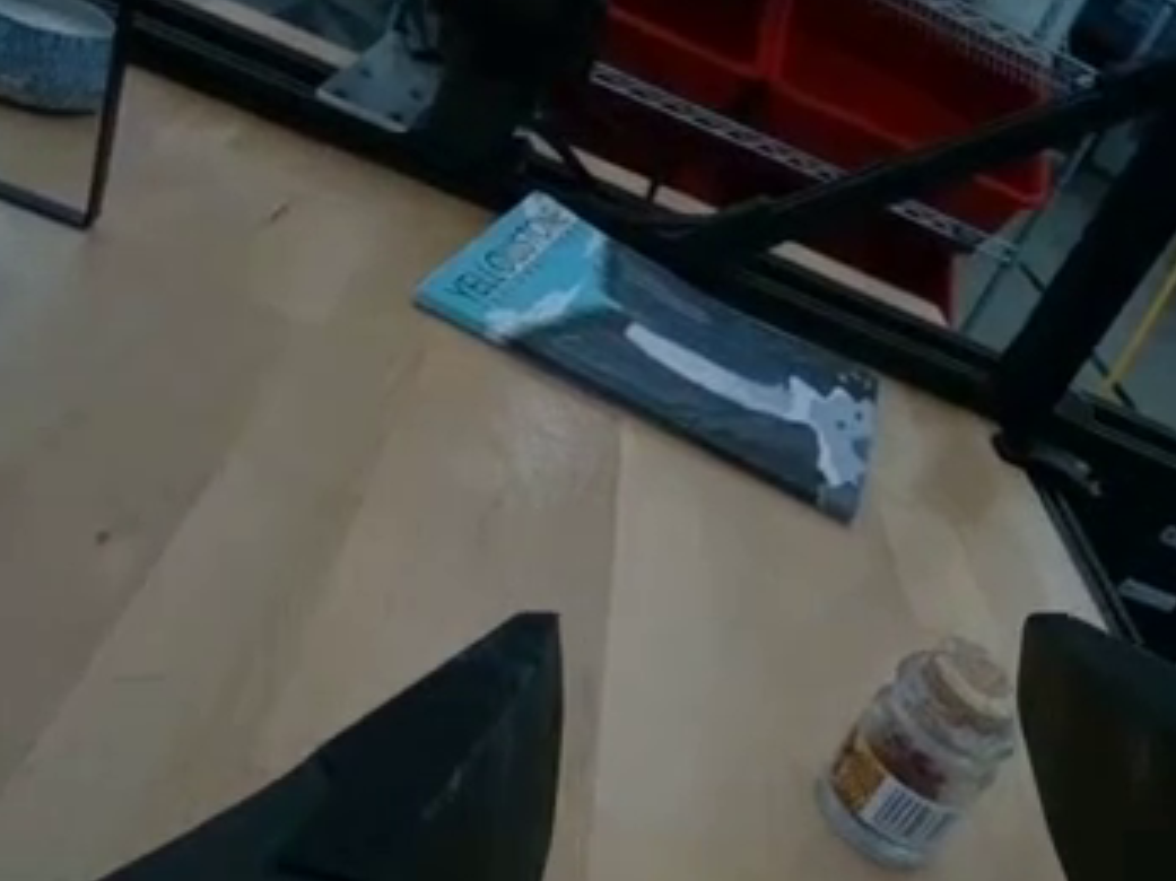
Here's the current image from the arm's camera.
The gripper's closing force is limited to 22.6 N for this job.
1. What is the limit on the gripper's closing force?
The closing force is limited to 22.6 N.
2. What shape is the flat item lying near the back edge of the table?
A flat rectangle
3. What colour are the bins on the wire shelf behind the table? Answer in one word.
Red
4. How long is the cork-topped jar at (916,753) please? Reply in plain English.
Best guess, 2.6in.
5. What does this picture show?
A gripper's two dark fingers reach over a wooden table holding a small glass jar with a cork-like lid and a flat printed item, with bins on a wire rack behind.
